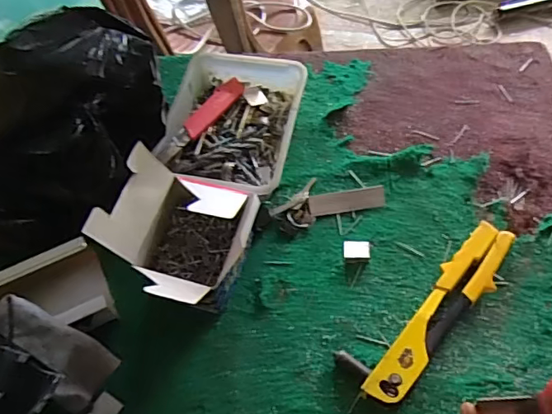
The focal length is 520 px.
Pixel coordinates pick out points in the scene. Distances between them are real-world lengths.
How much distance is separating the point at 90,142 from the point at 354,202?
32.7 centimetres

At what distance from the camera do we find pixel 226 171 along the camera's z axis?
2.129 feet

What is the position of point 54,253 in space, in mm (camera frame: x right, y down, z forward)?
(-256, 54, 601)

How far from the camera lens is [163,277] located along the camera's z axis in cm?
51.5

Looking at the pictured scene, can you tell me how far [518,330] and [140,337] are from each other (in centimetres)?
41.9

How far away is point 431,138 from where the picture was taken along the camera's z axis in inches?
27.76

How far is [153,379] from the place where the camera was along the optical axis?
56.9cm

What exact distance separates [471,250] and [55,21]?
0.58 m

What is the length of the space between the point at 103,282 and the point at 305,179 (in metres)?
0.28

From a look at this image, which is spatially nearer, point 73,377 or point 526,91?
point 73,377

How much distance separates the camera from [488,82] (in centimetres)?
76.0

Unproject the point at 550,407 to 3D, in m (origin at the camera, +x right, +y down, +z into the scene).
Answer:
(0.205, 0.150, 0.389)

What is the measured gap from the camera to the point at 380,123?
0.73 metres

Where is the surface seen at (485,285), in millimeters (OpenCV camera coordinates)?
(230, 87, 573)

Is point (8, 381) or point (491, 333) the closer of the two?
point (8, 381)

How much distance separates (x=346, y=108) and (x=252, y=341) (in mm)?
358

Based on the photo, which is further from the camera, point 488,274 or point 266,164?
point 266,164

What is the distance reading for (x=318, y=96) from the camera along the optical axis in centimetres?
75.9

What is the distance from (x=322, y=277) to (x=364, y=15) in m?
1.47

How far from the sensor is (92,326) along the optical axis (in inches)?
22.67

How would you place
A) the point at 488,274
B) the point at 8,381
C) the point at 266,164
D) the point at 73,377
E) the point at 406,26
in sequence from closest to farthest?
1. the point at 8,381
2. the point at 73,377
3. the point at 488,274
4. the point at 266,164
5. the point at 406,26

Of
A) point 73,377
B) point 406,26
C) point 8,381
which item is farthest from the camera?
point 406,26

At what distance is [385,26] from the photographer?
5.933 ft
